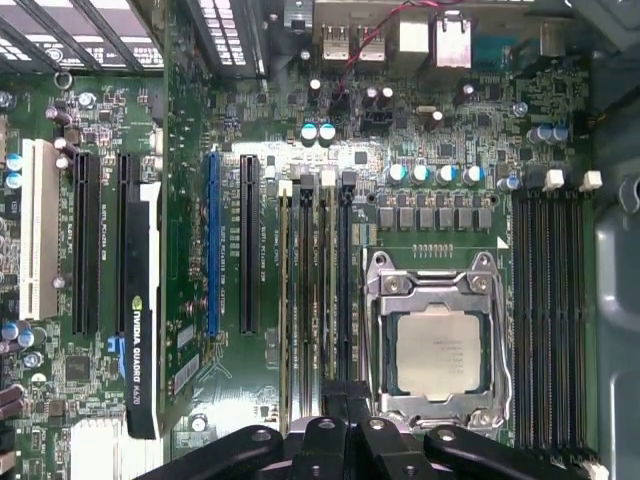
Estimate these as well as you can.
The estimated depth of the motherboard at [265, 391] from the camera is 20.3 cm.
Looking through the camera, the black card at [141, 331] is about 13.3 cm away.
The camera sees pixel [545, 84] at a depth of 21.6 cm.
